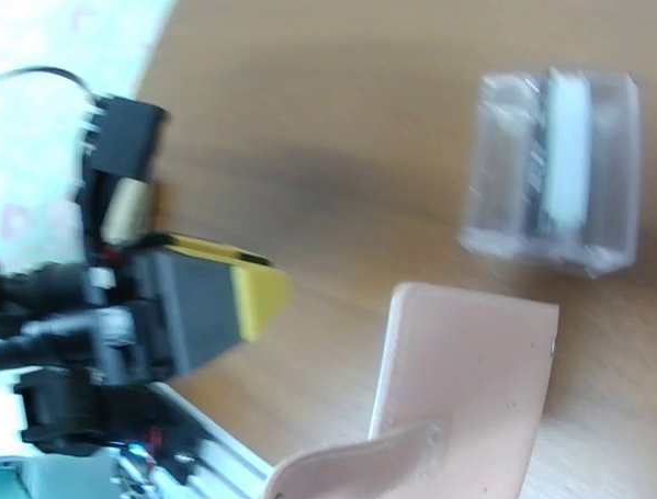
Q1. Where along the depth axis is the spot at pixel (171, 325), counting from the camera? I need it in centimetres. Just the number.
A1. 21.1

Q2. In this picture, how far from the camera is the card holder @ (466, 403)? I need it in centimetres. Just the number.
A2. 14.6

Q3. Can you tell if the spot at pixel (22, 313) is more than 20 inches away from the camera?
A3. No

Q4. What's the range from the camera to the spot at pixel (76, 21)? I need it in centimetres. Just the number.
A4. 54.4

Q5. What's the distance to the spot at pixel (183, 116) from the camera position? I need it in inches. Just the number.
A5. 20.0

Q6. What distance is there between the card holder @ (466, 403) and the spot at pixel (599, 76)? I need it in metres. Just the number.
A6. 0.259

